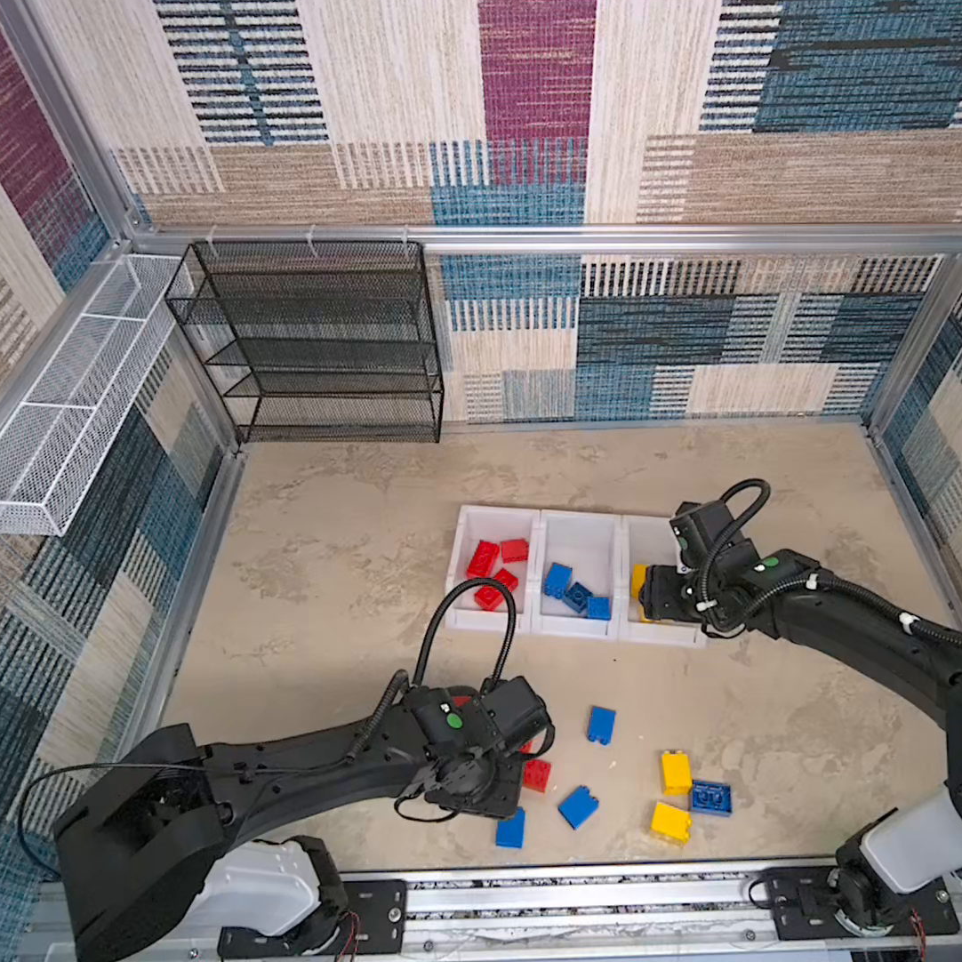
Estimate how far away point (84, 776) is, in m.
0.85
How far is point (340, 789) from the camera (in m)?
0.51
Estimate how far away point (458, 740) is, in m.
0.59
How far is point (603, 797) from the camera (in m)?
0.83
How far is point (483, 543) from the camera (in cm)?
104.3
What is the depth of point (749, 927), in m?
0.74
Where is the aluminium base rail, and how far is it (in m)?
(549, 935), 0.742 m
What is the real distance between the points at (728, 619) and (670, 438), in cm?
58.7
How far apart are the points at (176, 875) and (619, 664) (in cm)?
62.8
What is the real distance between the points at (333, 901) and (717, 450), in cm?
88.4
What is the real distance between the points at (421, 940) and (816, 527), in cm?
80.5
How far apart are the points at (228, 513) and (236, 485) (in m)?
0.06
